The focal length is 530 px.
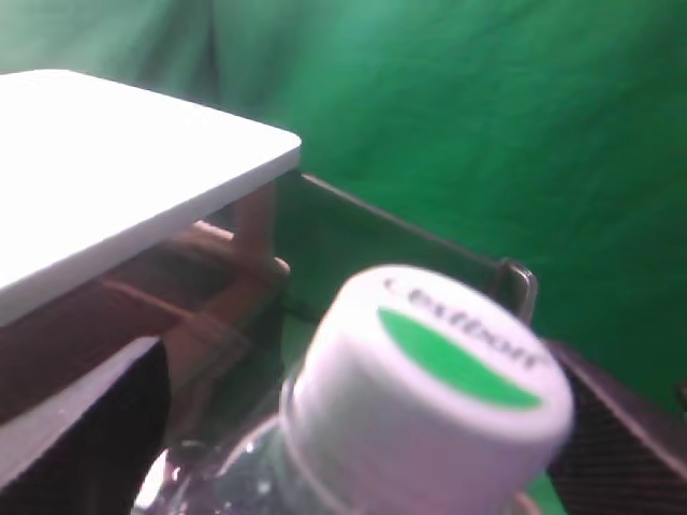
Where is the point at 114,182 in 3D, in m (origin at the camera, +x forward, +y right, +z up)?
(0.243, -0.105, 0.026)

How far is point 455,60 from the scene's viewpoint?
45.7cm

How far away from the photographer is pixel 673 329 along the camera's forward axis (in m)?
0.47

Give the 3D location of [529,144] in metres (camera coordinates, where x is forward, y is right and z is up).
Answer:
(0.452, 0.159, 0.082)

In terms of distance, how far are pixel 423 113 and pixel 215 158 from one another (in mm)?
260

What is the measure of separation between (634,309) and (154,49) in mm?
673

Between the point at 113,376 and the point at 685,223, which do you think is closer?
the point at 113,376

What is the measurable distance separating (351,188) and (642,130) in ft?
0.89

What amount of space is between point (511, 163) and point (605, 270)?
0.13 m

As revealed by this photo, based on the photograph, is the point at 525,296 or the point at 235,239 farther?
the point at 235,239

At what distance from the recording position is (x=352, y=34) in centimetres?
50.9

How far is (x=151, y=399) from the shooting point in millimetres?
109

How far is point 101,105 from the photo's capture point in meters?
0.34

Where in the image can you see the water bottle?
(429, 398)

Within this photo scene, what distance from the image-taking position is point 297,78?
1.859ft

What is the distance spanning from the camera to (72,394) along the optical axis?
8.9 cm

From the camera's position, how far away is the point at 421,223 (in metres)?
0.54

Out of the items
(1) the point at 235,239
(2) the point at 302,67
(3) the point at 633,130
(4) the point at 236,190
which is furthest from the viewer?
(2) the point at 302,67
